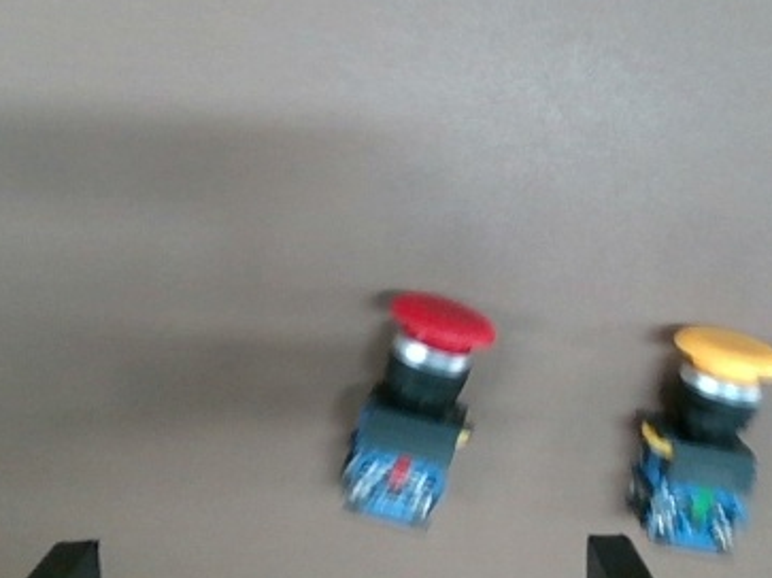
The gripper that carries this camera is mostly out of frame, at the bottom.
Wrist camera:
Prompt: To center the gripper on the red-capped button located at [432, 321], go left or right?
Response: right

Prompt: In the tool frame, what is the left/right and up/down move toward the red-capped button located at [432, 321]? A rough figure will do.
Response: 2 cm right, 2 cm up

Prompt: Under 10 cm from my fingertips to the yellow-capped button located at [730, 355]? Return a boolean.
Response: false

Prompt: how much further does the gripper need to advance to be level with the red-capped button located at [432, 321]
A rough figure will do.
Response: 12 cm

